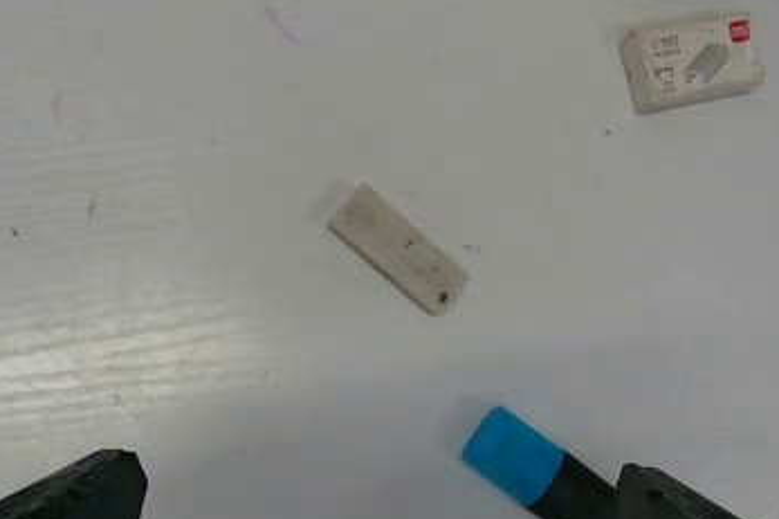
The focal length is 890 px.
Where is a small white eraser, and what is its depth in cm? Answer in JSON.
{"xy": [681, 61], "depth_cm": 35.4}
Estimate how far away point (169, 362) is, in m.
0.32
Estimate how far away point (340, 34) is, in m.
0.34
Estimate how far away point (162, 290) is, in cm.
32.2
